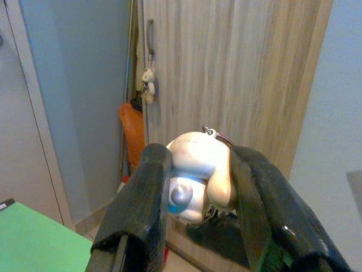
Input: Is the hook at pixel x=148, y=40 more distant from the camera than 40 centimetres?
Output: yes
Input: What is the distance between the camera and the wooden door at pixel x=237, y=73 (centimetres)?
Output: 62 centimetres
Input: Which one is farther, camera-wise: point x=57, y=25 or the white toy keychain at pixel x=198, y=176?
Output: point x=57, y=25
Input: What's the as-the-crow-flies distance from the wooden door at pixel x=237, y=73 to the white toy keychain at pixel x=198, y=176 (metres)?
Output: 0.57 metres
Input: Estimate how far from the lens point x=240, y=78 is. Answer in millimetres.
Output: 622 millimetres
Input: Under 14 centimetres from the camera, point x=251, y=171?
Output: yes
